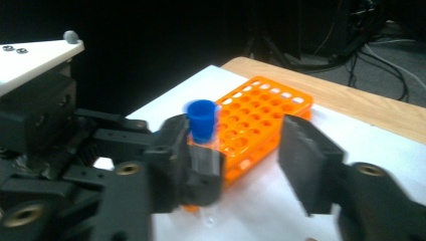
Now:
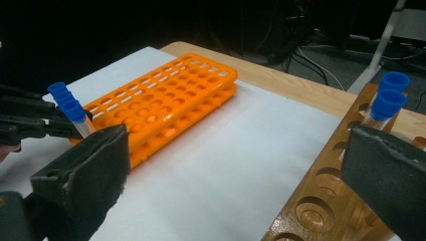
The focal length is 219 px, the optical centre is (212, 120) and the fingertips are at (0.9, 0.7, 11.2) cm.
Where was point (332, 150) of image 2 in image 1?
out of view
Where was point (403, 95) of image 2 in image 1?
out of view
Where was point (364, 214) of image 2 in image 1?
out of view
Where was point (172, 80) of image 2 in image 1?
[243, 108]
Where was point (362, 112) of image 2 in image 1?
out of view
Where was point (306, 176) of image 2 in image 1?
out of view
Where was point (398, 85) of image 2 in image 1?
out of view
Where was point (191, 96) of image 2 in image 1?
[266, 126]
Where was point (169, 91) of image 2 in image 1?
[242, 120]
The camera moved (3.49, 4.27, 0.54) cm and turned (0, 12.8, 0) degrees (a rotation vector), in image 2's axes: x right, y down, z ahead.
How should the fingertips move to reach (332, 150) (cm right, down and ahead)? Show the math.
Same point in image 1: out of view, so can't triangulate
Estimated depth ≈ 16.9 cm
Right of the camera = (x − centre x) × depth ÷ focal length = (332 − 212) × 16.9 ÷ 219 = 9.3 cm
Down from the camera = (y − centre y) × depth ÷ focal length = (150 − 120) × 16.9 ÷ 219 = 2.3 cm
Offset = (right, down, depth) − fingertips = (9.3, 2.3, 16.9) − (0.9, 0.7, 11.2) = (8.4, 1.6, 5.7) cm
Between the fingers? no
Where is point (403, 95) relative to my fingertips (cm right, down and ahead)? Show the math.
Same point in image 1: out of view, so can't triangulate
Estimated depth ≈ 14.7 cm
Right of the camera = (x − centre x) × depth ÷ focal length = (403 − 212) × 14.7 ÷ 219 = 12.8 cm
Down from the camera = (y − centre y) × depth ÷ focal length = (95 − 120) × 14.7 ÷ 219 = -1.7 cm
Offset = (right, down, depth) − fingertips = (12.8, -1.7, 14.7) − (0.9, 0.7, 11.2) = (11.9, -2.4, 3.5) cm
Between the fingers? no
